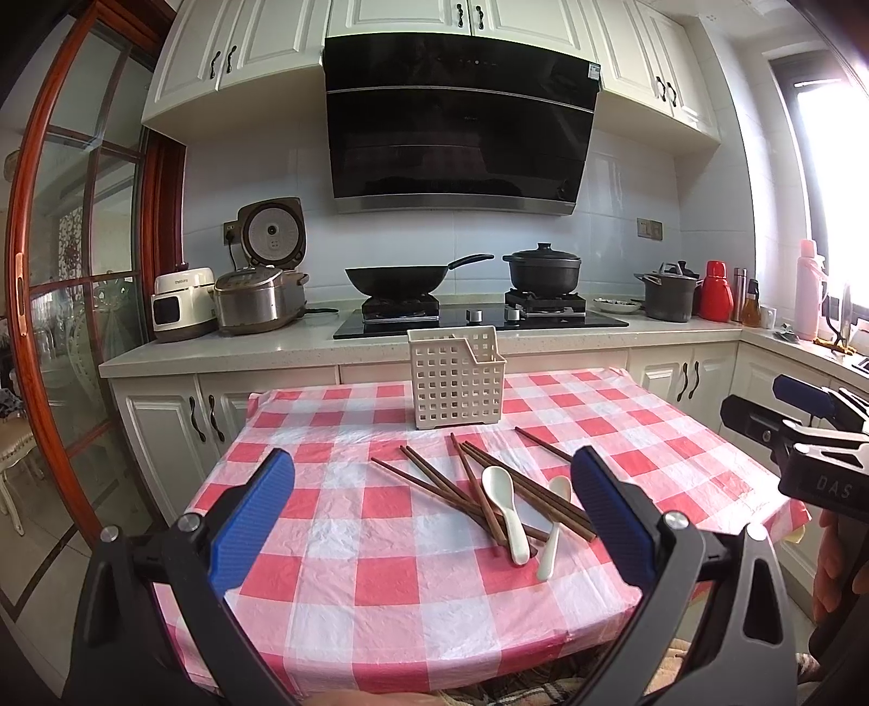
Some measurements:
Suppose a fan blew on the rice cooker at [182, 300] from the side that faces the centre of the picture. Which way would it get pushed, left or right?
left
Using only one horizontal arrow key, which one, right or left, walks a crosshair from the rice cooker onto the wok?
right
